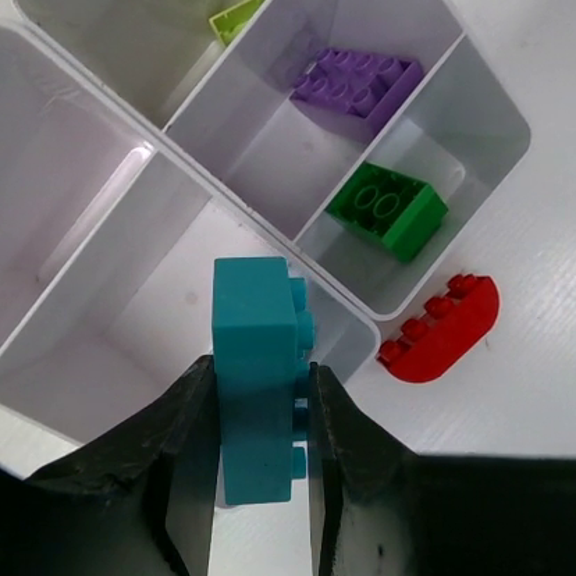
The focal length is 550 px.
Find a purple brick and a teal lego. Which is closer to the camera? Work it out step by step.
Purple brick: at (349, 92), depth ≈ 22.8 cm
Teal lego: at (263, 323), depth ≈ 12.2 cm
Depths: 12.2 < 22.8
Answer: teal lego
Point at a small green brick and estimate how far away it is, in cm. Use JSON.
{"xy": [384, 205], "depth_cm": 24.8}
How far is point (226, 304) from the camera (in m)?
0.129
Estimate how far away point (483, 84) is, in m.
0.200
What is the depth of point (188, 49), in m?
0.254
